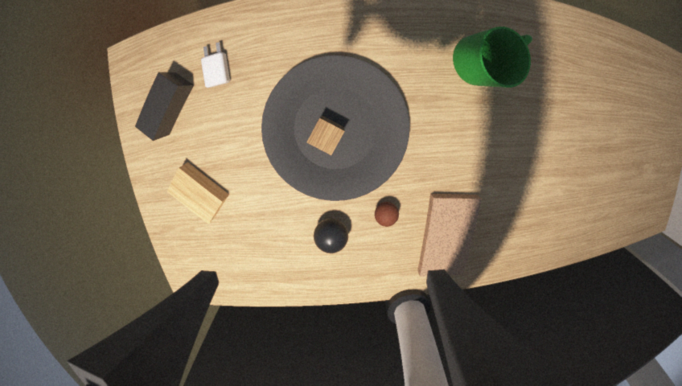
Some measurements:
the plug at [215, 67] range from camera ... 36.7 centimetres.
camera-to-plate at [346, 105] distance ... 40.6 centimetres.
the box at [449, 232] depth (from camera) ... 46.3 centimetres.
nearer item, the block at [326, 135] vs the point at [47, 215] ... The block at [326, 135].
foreground pick, the point at [497, 220] vs the point at [309, 15] ... The point at [309, 15].
